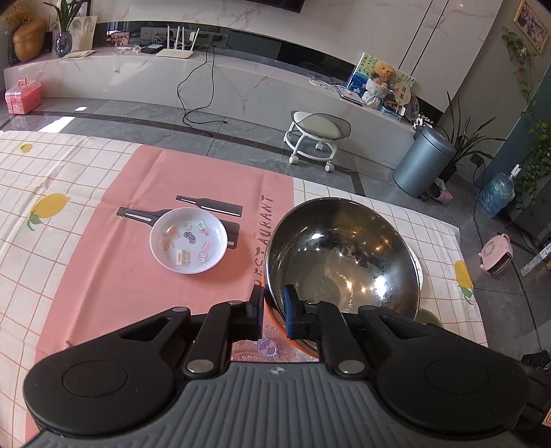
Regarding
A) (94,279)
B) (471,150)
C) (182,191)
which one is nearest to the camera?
(94,279)

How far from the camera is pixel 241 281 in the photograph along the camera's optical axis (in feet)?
0.97

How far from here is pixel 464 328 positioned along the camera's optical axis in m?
0.34

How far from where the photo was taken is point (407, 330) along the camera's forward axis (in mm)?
78

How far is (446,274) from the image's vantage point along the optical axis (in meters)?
0.42

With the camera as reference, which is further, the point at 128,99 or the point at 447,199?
the point at 447,199

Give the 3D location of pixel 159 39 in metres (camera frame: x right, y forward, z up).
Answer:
(-0.692, 1.091, 1.135)

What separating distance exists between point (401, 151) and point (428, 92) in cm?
49.0

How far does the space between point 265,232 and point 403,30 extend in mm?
1537

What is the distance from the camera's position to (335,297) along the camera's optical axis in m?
0.19

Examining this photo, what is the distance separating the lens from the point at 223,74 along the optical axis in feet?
3.68

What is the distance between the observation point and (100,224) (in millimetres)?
281

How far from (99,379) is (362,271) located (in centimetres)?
19.1

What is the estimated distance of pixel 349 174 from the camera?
4.216ft

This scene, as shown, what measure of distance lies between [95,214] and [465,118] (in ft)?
6.87

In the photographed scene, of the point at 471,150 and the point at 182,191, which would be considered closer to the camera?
the point at 182,191

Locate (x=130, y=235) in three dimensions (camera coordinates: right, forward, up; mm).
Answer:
(-184, 287, -6)

